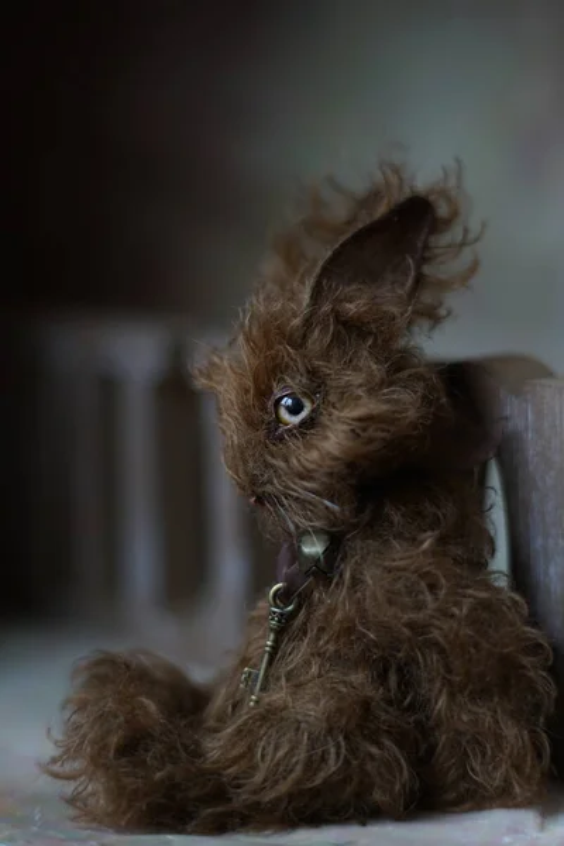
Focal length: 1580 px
**Please report the distance between the lens and the brown plush bunny seen at column 351, row 567. No need to be exact.**
Its depth is about 40 centimeters.

**If I'm looking through this camera, how far away is the spot at column 306, row 535? No need to be exact.**
Estimated at 41 centimeters.

**Please compute the straight-line distance between the brown plush bunny seen at column 351, row 567 and the antique key pendant seen at column 270, row 646. No need to be exact.**
Close to 3 centimeters.

**Range to the antique key pendant seen at column 270, row 646? No need to be exact.**
Its depth is about 41 centimeters.

